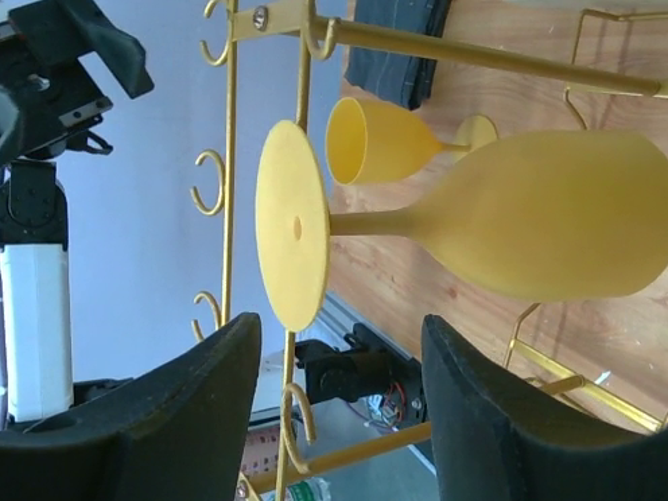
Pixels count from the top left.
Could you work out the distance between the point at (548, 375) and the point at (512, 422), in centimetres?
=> 47.7 cm.
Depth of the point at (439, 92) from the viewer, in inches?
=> 24.8 in.
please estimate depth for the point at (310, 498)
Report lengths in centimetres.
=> 94.6 cm.
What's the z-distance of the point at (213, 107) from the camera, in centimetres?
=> 84.5 cm.
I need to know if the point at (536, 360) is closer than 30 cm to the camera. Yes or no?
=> No.
